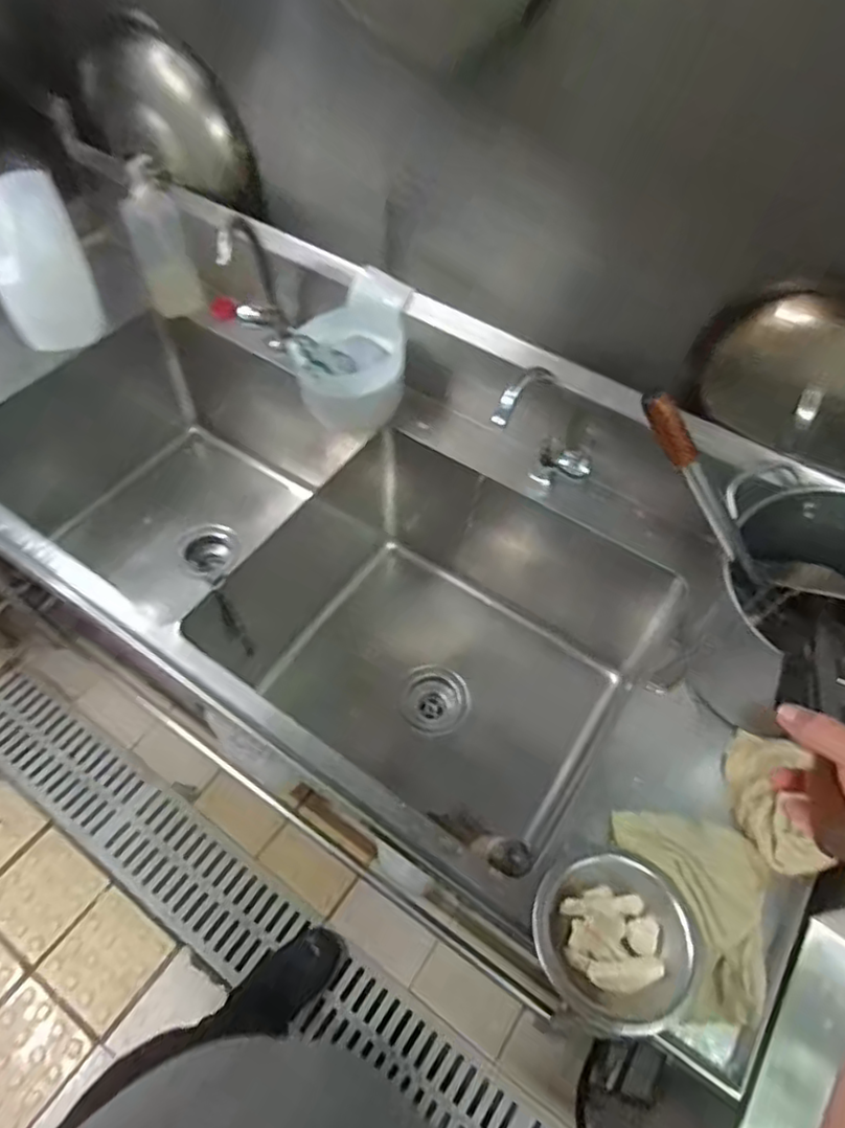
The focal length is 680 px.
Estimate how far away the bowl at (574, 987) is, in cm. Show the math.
Edges: (612, 852), (612, 1038)
Physical span ≈ 17.6 cm
Span in pixels = 1038 − 852 = 186 px
Distance from the camera = focal length × physical span / span in pixels = 680 × 17.6 / 186 = 64.3 cm
